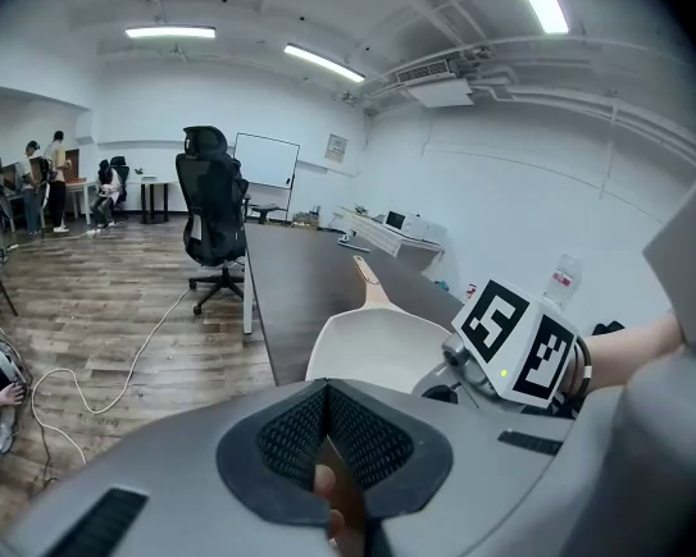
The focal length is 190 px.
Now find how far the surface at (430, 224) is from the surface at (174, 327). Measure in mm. Close to 2902 mm.
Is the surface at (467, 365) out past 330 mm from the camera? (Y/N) N
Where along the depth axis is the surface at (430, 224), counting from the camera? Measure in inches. Depth: 96.6 in.
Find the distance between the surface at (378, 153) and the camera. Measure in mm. 4043 mm from the camera.
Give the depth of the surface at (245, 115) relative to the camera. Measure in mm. 2834 mm.
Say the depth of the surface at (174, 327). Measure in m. Looks like 1.034 m.
